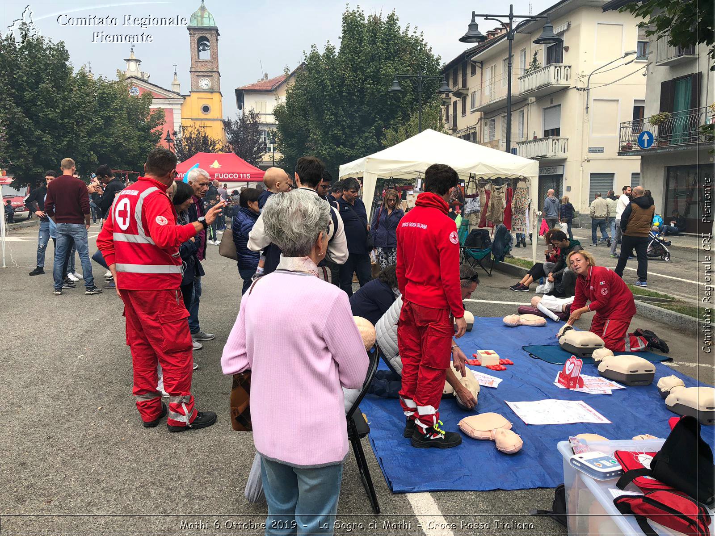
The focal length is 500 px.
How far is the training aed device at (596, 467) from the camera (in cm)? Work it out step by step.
Edge pixels: (574, 454), (618, 476)
Real span ≈ 22.7 cm
Span in pixels = √((618 − 574)² + (476 − 454)²) = 49 px
Depth = focal length × real span ÷ span in pixels = 500 × 22.7 ÷ 49 = 231.6 cm
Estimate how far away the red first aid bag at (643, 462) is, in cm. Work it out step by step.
Edge pixels: (615, 451), (672, 488)
Real span ≈ 30.2 cm
Span in pixels = √((672 − 615)² + (488 − 451)²) = 68 px
Depth = focal length × real span ÷ span in pixels = 500 × 30.2 ÷ 68 = 222.1 cm
